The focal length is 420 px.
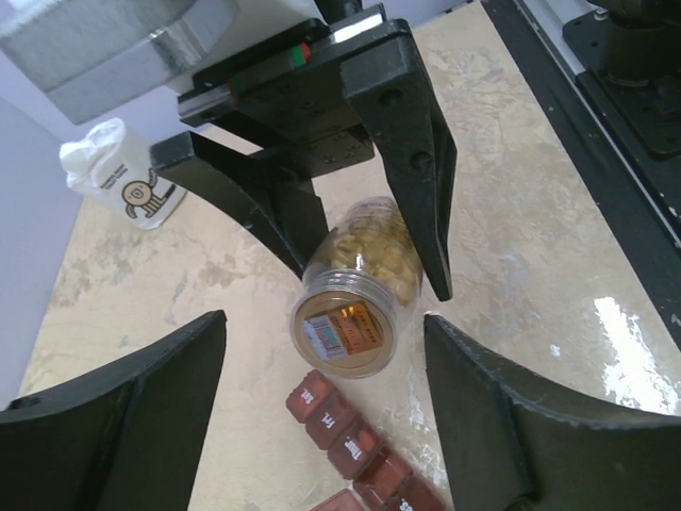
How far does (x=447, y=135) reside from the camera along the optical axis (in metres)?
0.19

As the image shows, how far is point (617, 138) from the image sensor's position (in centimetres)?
35.6

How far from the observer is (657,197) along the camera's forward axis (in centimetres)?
32.0

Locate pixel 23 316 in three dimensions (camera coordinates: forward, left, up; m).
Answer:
(0.574, 0.453, -0.081)

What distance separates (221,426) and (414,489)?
19.6 centimetres

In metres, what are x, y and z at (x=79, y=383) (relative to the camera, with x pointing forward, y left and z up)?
(0.084, 0.055, -0.026)

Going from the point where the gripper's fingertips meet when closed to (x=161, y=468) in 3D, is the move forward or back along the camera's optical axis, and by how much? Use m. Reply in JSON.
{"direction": "back", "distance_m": 0.053}

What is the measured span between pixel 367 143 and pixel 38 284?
24.76 inches

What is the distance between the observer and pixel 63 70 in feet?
0.30

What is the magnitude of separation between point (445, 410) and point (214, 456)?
32.1 cm

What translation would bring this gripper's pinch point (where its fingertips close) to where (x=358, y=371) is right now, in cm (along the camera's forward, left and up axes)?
(0.6, -1.2, -1.7)

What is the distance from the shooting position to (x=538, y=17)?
465 mm

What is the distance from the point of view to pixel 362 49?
12.3 cm

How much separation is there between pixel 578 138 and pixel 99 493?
42.5 cm

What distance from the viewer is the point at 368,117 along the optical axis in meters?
0.13

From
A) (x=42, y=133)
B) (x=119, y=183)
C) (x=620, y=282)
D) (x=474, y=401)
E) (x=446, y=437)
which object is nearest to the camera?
(x=474, y=401)

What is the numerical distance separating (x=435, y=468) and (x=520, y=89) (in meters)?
0.37

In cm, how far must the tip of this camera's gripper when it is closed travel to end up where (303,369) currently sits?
24.3

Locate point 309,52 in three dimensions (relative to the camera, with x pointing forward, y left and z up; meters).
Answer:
(0.130, 0.012, 0.065)

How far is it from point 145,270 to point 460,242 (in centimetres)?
41.0

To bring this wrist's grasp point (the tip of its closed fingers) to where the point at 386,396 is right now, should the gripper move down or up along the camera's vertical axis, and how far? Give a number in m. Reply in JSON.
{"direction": "down", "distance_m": 0.087}

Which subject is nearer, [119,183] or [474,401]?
[474,401]

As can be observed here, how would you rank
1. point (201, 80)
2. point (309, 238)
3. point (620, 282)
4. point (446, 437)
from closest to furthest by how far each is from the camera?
1. point (446, 437)
2. point (201, 80)
3. point (309, 238)
4. point (620, 282)

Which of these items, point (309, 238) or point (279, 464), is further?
point (279, 464)

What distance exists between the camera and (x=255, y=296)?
444 mm

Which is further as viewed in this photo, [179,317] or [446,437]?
[179,317]

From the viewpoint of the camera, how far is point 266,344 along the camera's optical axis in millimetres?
408
